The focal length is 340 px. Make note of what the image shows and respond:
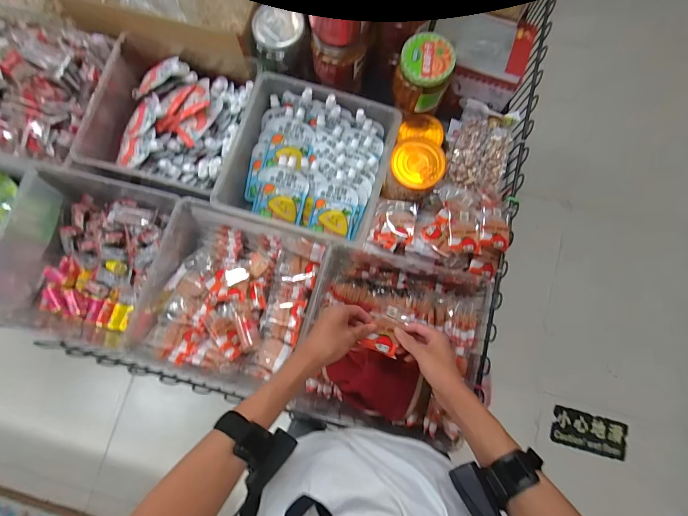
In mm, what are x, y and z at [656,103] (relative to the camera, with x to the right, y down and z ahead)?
(1550, -768, 1696)

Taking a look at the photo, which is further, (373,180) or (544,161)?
(544,161)

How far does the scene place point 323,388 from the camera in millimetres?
646

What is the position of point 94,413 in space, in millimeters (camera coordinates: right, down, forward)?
(-1023, 639, 1403)

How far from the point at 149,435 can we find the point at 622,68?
2883 millimetres

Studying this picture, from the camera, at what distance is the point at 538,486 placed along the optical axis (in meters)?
0.37

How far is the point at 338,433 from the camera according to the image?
0.50 meters

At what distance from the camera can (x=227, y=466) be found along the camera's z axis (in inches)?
14.14

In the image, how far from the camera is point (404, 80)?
667mm

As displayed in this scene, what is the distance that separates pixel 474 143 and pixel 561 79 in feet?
6.43

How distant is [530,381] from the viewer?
141.5 centimetres

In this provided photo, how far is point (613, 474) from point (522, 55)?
1.46 meters

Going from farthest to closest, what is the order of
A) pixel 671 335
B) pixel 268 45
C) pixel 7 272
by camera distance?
pixel 671 335 → pixel 7 272 → pixel 268 45

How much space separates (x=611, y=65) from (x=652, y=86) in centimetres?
25.0

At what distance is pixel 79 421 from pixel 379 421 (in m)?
1.47

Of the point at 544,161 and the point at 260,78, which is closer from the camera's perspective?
the point at 260,78

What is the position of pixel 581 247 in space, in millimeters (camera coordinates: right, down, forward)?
(988, -42, 1424)

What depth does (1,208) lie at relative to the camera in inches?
28.14

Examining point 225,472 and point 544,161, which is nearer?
point 225,472

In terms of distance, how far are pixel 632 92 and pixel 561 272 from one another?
117.1 cm

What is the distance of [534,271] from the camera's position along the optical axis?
59.15 inches

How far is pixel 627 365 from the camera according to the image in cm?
134.4

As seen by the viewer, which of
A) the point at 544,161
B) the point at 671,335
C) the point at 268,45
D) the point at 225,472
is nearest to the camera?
the point at 225,472
